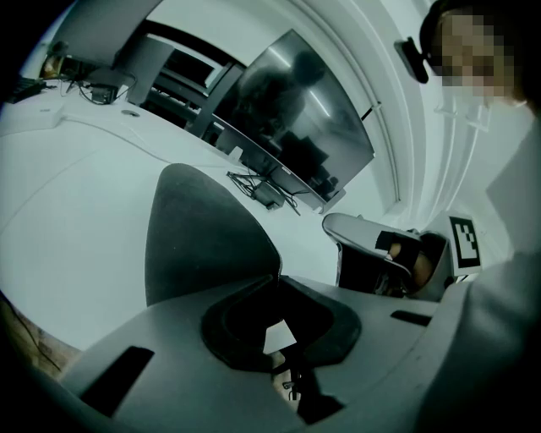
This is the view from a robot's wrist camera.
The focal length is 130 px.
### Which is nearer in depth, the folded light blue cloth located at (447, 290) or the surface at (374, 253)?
I can't answer that: there isn't a folded light blue cloth in the photo.

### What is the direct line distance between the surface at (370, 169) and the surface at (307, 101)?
1184 mm.

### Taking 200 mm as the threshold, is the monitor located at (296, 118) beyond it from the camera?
Yep.

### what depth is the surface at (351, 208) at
1384 mm.

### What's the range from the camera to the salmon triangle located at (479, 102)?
I can't find the salmon triangle in this picture.

